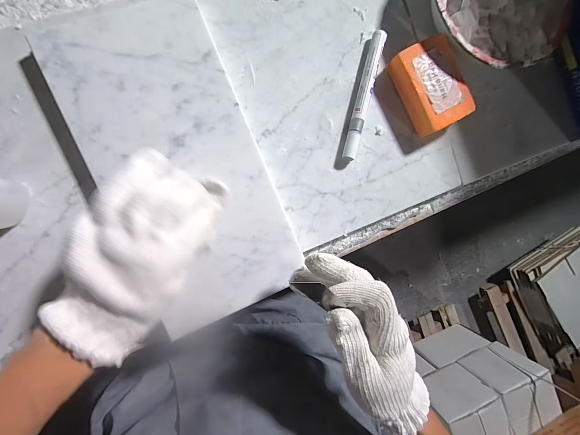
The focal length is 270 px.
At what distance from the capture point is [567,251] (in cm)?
111.6

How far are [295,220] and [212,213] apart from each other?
9.6 centimetres

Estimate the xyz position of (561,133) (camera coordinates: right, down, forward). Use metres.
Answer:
(0.366, -0.114, 0.369)

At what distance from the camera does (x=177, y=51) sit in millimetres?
261

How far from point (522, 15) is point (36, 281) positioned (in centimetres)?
56.8

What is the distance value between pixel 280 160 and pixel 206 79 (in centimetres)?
10.5

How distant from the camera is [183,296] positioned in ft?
0.87

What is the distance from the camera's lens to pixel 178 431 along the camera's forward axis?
26.8 centimetres

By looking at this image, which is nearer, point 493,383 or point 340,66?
point 340,66

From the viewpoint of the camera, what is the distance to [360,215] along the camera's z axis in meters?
0.32

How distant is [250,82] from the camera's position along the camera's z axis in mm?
293

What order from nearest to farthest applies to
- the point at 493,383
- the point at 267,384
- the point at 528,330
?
the point at 267,384, the point at 493,383, the point at 528,330

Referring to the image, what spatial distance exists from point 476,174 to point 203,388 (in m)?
0.41

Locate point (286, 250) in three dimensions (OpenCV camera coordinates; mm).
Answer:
(-4, 33, 279)

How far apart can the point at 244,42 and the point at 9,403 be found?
352 millimetres

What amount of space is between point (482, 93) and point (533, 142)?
0.10m

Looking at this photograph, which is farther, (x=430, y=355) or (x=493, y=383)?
(x=430, y=355)

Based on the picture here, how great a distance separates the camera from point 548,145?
0.36 metres

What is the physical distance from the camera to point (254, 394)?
295 millimetres

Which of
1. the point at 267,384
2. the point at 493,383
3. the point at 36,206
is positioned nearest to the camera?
the point at 36,206

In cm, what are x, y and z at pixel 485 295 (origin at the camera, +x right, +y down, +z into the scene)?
(88.4, 35.1, 123.9)

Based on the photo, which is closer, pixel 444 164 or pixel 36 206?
pixel 36 206

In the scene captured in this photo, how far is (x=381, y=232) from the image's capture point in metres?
0.34
